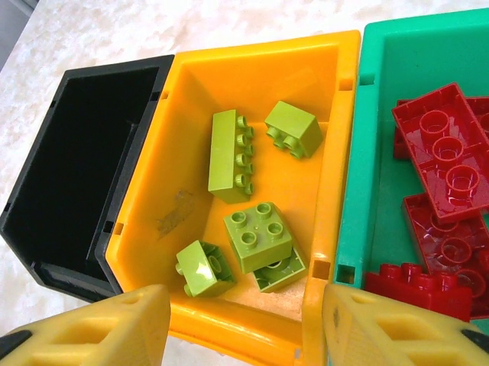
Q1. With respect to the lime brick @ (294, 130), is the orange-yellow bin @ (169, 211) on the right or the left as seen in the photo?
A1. left

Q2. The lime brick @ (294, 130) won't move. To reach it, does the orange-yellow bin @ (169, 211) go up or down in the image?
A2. up

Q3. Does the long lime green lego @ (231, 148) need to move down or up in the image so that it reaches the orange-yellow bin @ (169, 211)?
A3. down

